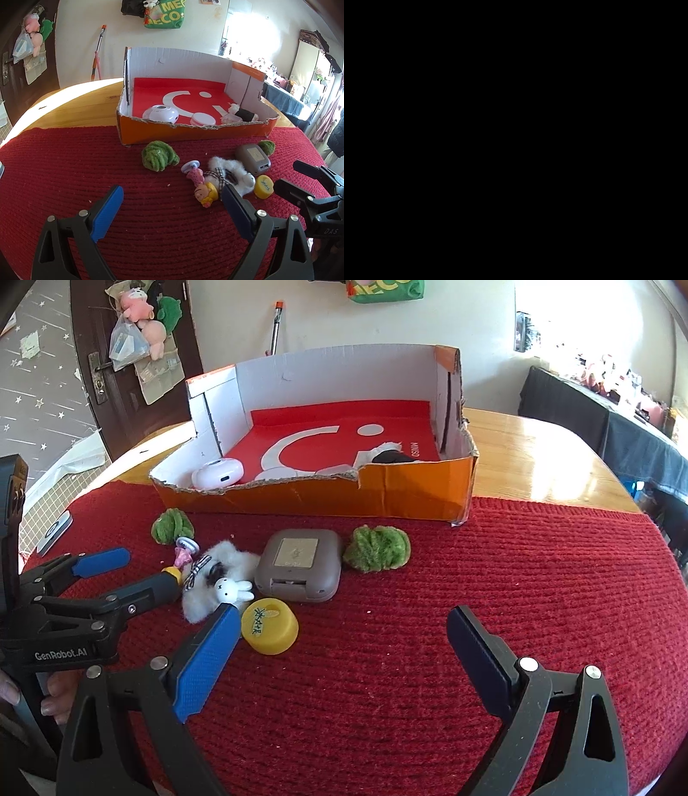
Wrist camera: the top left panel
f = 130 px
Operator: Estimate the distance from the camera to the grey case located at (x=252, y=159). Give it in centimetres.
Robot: 14.9 centimeters
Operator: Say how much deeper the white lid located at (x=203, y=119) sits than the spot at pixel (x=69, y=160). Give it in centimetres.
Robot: 6.4 centimeters
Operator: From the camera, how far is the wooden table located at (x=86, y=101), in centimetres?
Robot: 25.3 centimeters
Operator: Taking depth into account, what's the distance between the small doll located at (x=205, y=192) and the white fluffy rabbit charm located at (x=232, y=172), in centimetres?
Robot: 5.0 centimeters
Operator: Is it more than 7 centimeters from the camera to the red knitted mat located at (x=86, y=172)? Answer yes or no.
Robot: yes
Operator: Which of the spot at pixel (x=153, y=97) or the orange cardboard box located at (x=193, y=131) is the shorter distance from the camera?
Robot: the orange cardboard box located at (x=193, y=131)
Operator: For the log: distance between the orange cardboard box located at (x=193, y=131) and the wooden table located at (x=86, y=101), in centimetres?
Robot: 26.8 centimeters
